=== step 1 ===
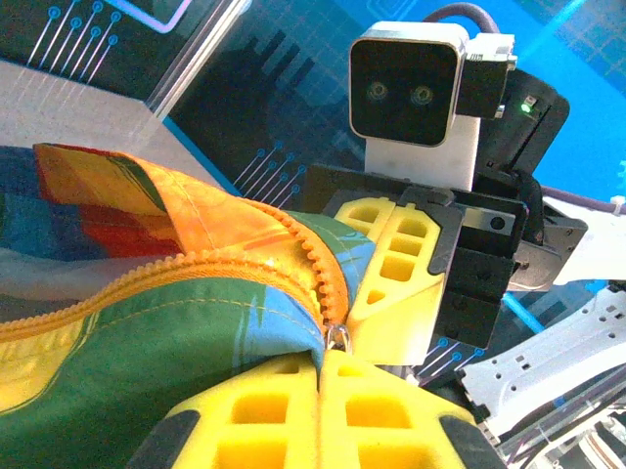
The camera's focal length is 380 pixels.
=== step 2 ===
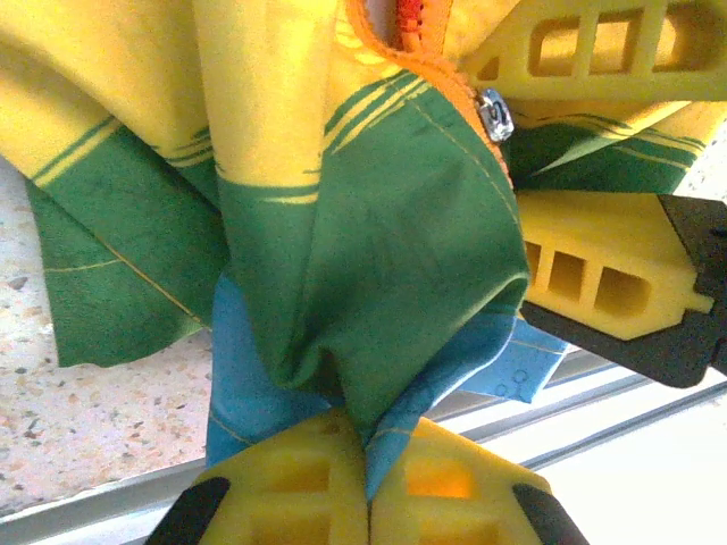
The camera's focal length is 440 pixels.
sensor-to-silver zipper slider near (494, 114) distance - 9.0 cm
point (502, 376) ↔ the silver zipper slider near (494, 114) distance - 7.7 cm
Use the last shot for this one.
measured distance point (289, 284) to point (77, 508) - 10.1 cm
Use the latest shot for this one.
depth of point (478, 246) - 7.2 cm
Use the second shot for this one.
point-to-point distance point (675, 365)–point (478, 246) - 5.3 cm
